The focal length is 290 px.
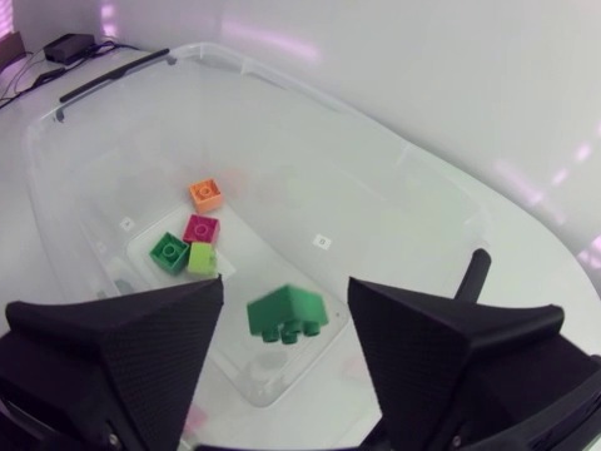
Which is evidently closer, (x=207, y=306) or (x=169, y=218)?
(x=207, y=306)

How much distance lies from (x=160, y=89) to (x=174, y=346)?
0.731ft

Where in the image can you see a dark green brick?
[289, 311]

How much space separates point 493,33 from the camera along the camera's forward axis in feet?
0.861

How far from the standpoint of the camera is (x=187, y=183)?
335mm

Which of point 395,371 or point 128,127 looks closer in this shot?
point 395,371

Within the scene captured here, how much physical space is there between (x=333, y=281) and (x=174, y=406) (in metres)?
0.240

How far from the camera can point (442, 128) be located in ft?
1.384

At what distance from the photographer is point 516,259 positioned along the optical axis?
0.349 m

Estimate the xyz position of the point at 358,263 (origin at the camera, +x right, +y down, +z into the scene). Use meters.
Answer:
(0.059, 0.039, 0.285)

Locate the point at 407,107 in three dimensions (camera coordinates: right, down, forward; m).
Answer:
(0.183, -0.197, 0.428)

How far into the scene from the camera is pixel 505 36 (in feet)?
0.840

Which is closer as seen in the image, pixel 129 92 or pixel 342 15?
pixel 129 92

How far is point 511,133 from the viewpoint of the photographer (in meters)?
0.356

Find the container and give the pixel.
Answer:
(313, 138)

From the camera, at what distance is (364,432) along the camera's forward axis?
0.693 feet

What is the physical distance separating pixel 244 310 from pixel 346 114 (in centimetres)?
19.9

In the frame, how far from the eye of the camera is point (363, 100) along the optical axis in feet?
1.504

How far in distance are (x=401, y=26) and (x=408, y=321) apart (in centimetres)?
43.1
